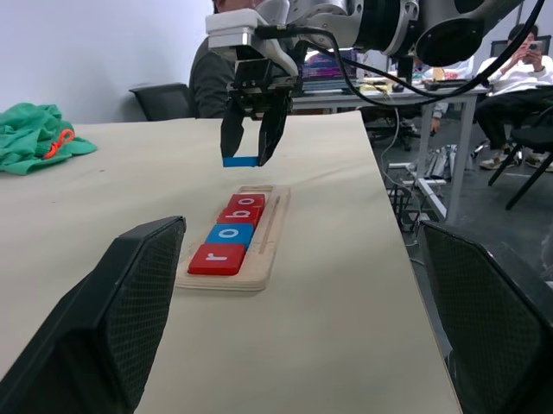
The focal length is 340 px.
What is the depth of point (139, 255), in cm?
6.9
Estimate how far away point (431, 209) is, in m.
1.56
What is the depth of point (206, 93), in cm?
89.3
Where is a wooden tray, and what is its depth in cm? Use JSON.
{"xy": [252, 278], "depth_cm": 19.9}
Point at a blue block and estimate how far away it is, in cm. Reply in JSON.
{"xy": [223, 233], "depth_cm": 24.3}
